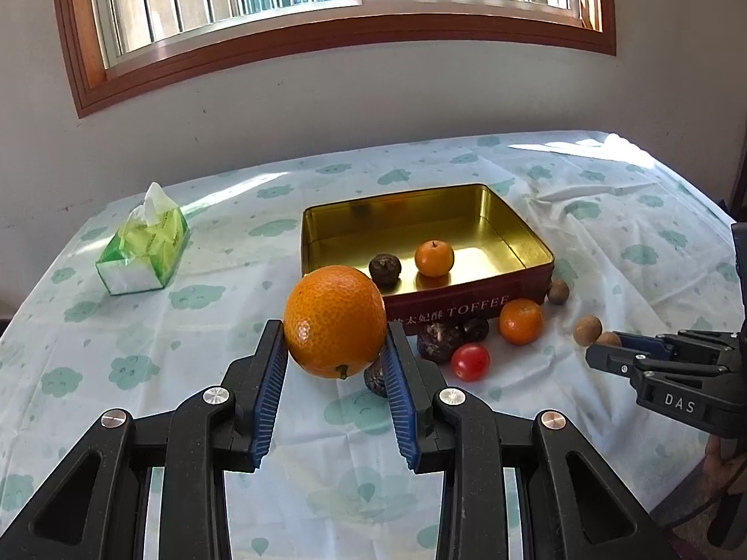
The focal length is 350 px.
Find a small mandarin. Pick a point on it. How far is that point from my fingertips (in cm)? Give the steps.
Where the fingertips would meet: at (332, 330), depth ≈ 13.1 cm
Small mandarin: at (434, 257), depth ≈ 33.9 cm
Forward = object depth - fingertip depth = 33.9 - 13.1 = 20.8 cm
Right of the fingertips ≈ 10.2 cm
Down from the fingertips ≈ -1.7 cm
Straight-line distance = sqrt(forward^2 + right^2 + down^2) = sqrt(20.8^2 + 10.2^2 + (-1.7)^2) = 23.2 cm
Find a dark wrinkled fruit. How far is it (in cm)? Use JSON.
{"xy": [383, 269], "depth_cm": 34.8}
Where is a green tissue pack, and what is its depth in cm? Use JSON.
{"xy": [144, 247], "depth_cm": 39.0}
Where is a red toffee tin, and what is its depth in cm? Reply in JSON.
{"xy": [499, 219], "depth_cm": 38.6}
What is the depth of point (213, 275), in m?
0.411
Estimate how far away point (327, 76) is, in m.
0.727
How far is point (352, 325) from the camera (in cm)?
10.3
